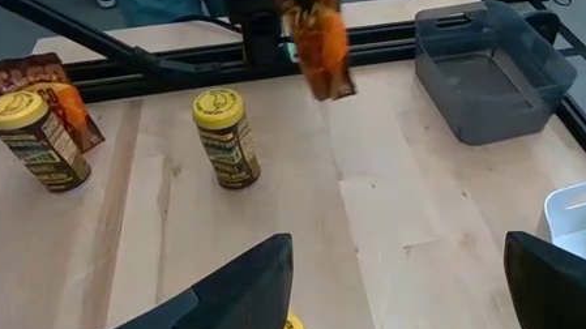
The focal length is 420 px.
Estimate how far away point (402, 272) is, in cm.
40.6
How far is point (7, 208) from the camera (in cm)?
45.8
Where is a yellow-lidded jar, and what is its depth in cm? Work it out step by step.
Location: (21, 119)
Opposite edges: (19, 157), (60, 121)
Span in pixels = sqrt((60 - 19)^2 + (157 - 121)^2) = 55 px
True span ≈ 5.2 cm
Depth = focal length * true span / span in pixels = 420 * 5.2 / 55 = 39.7 cm
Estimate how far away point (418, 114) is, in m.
0.56
